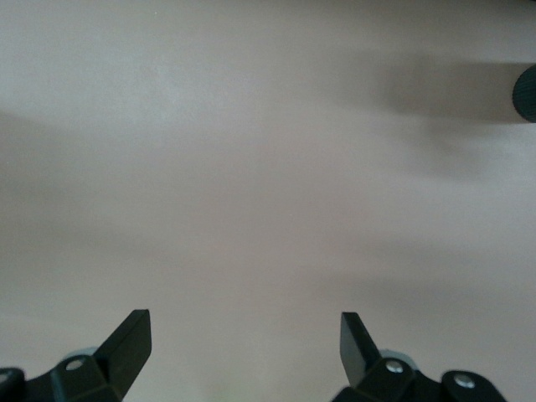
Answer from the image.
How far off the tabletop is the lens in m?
0.583

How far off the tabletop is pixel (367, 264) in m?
0.000

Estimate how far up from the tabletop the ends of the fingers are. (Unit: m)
0.433

